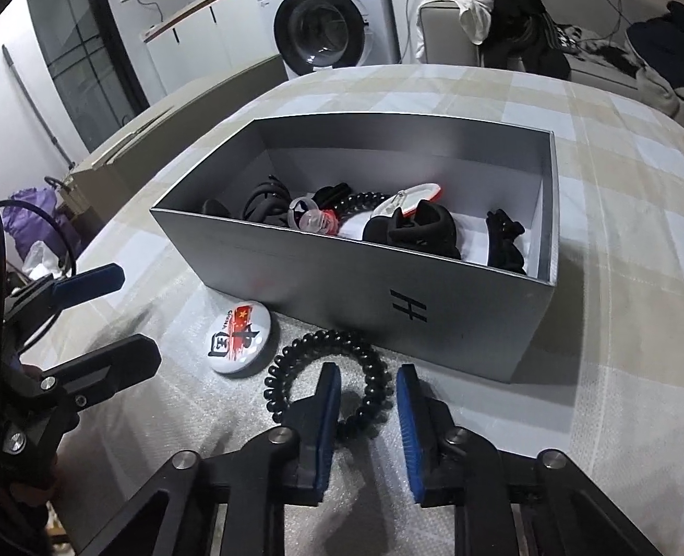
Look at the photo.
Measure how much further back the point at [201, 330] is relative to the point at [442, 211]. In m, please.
My estimate is 0.053m.
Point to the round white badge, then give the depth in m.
[241, 340], 0.152m
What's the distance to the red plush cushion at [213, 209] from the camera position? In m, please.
This photo doesn't show any red plush cushion.
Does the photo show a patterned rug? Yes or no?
no
